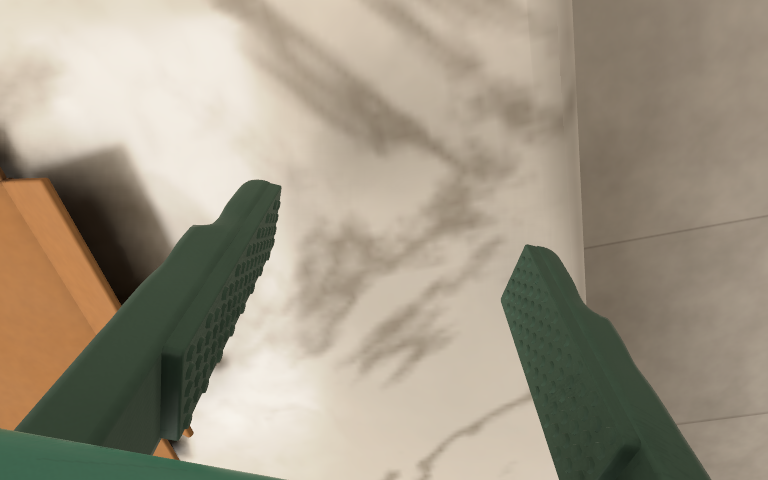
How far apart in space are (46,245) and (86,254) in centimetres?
2.8

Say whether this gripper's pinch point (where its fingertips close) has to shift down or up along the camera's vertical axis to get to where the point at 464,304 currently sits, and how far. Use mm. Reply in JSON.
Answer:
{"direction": "down", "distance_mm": 28}

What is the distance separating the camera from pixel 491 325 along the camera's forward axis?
19.8 centimetres

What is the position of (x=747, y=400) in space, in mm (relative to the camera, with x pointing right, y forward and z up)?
(961, 1220, -424)

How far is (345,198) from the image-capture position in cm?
17.4

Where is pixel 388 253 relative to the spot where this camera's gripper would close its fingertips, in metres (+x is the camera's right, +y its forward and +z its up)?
(-0.003, 0.038, -0.006)

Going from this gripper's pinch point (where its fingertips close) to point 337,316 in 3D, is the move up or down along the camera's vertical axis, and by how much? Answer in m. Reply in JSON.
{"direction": "down", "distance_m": 0.034}

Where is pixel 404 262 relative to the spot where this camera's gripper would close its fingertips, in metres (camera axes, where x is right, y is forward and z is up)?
(0.004, 0.040, -0.010)

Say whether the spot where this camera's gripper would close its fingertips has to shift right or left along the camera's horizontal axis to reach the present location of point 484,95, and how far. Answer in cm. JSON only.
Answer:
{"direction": "right", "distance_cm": 3.0}

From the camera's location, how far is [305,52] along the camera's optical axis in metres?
0.152

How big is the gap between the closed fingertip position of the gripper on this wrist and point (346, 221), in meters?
0.038

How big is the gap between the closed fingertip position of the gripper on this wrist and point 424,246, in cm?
3.8

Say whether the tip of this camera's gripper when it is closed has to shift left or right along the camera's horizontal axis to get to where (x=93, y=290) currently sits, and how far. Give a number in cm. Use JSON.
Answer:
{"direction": "left", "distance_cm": 11.3}

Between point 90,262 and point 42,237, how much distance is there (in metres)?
0.029

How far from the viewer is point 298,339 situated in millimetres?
205

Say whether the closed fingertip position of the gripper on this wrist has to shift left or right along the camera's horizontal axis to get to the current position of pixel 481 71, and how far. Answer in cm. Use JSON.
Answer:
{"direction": "right", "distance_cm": 2.8}

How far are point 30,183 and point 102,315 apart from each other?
56 millimetres

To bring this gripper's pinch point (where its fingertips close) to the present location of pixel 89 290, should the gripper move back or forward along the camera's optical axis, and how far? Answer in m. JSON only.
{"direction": "forward", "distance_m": 0.028}

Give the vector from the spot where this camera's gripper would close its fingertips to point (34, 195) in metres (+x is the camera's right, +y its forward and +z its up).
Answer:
(-0.123, 0.011, 0.014)

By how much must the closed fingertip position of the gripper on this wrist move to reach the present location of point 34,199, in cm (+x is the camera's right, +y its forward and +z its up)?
(-12.4, 1.2, 1.3)
